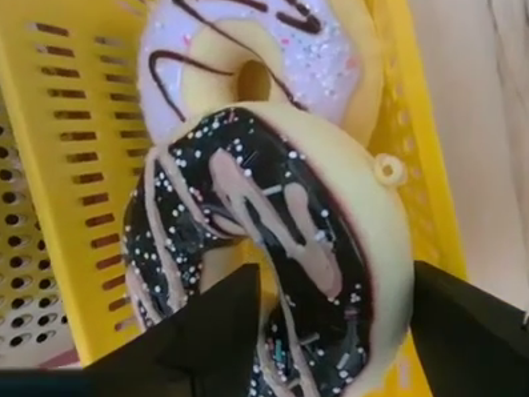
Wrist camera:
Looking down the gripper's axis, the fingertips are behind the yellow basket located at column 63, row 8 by 4.9 centimeters.
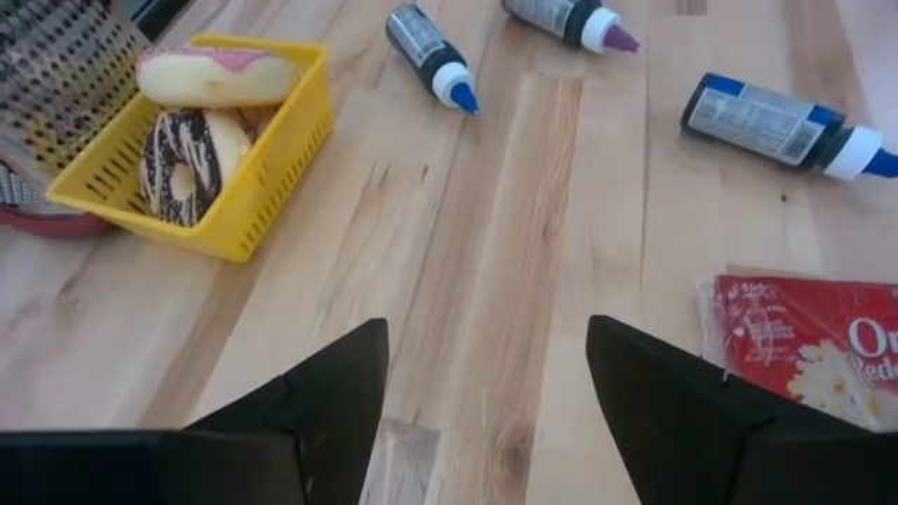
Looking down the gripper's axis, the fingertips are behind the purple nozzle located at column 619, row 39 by 25.9 centimeters.
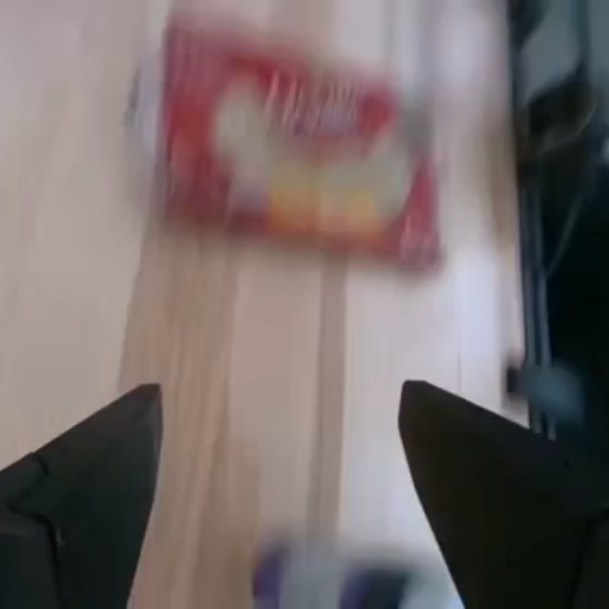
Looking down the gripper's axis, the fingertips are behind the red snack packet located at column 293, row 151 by 20.2 centimeters.
